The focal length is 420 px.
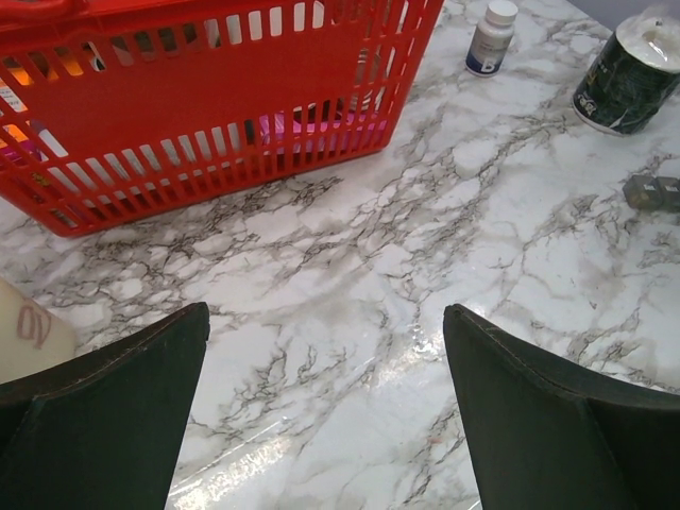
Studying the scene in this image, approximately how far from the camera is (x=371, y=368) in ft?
1.25

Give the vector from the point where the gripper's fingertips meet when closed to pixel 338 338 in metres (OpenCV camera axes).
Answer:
(0.002, 0.055, 0.245)

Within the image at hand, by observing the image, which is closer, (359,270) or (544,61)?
(359,270)

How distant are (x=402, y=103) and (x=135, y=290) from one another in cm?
33.6

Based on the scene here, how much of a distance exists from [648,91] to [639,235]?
175mm

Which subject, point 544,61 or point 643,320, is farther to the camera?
point 544,61

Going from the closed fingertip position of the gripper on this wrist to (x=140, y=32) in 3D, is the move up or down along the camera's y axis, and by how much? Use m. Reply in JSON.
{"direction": "up", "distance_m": 0.167}

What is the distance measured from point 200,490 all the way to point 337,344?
162mm

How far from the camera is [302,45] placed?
1.084 ft

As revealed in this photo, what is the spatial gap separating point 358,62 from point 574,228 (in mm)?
304

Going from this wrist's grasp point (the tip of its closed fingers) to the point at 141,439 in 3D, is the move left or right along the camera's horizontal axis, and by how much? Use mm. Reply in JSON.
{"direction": "left", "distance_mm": 42}

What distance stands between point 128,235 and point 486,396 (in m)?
0.43

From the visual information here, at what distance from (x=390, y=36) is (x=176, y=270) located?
0.30 metres

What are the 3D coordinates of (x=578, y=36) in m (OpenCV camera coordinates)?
(0.380, -0.360, 0.663)

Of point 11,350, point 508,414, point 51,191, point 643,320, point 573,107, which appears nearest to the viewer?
point 508,414

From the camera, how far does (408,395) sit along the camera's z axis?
1.217 ft

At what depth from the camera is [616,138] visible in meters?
0.55

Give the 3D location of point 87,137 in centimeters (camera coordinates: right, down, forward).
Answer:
(-20.3, -9.7, 32.7)

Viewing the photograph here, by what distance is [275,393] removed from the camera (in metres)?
0.37

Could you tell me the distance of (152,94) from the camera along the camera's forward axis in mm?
316

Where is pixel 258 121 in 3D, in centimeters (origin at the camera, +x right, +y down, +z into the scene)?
(-7.8, -12.8, 38.4)

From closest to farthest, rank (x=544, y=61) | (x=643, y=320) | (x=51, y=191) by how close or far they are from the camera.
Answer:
(x=51, y=191), (x=643, y=320), (x=544, y=61)

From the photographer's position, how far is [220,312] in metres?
0.40

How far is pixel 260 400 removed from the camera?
363 mm

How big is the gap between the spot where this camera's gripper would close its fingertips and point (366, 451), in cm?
24.4

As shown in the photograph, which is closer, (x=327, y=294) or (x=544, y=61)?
(x=327, y=294)

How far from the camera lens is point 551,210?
18.99 inches
